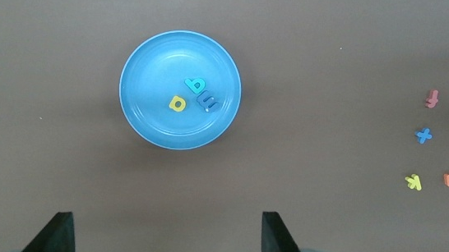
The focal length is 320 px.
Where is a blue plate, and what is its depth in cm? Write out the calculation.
Position in the image: (180, 84)
Edge pixels: (119, 89), (240, 89)
Apparent size = 240 - 119 = 121 px
True size ≈ 19.7 cm
Depth = focal length * true size / apparent size = 320 * 19.7 / 121 = 52.1 cm
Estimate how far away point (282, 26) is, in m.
0.534
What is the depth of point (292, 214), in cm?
60.6
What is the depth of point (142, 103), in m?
0.536
